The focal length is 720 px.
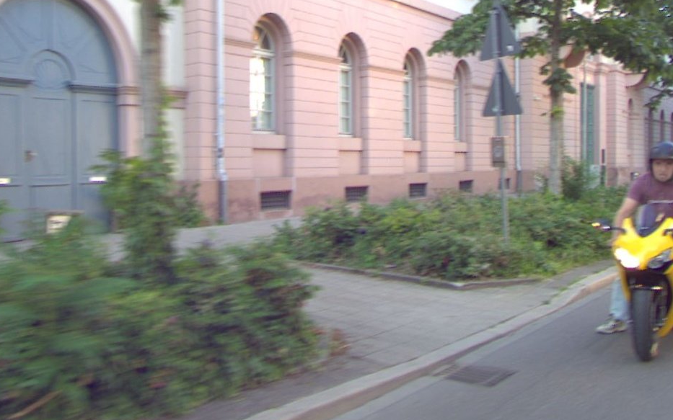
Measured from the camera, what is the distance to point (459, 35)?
11.8 meters

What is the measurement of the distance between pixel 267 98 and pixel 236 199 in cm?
268

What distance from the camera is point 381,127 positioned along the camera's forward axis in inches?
721

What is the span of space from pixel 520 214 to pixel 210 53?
6242mm

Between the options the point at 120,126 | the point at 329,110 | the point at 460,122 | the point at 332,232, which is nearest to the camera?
the point at 332,232

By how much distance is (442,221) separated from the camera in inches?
411

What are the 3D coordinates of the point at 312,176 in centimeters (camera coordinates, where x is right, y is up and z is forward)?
(-53, 72, 1582)

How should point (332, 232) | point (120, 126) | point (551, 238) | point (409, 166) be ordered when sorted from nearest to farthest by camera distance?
1. point (332, 232)
2. point (551, 238)
3. point (120, 126)
4. point (409, 166)

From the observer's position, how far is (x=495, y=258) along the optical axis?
9.42m

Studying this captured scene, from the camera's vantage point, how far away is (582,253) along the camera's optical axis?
1064 centimetres

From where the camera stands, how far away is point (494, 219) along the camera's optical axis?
11.7 meters

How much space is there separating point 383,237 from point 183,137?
4890mm

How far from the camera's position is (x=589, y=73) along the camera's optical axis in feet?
108

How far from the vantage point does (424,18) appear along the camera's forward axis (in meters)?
20.0

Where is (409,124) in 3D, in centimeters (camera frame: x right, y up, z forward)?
(204, 234, 2048)

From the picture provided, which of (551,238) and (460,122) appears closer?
(551,238)

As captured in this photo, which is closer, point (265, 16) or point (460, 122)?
point (265, 16)

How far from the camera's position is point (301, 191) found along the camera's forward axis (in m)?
15.5

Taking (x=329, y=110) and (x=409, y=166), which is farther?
(x=409, y=166)

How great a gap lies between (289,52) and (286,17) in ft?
2.37

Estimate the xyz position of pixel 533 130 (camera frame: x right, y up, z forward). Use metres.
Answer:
(6.78, 2.68, 25.68)

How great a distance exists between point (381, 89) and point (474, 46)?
22.5 feet

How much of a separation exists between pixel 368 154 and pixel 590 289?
9557mm
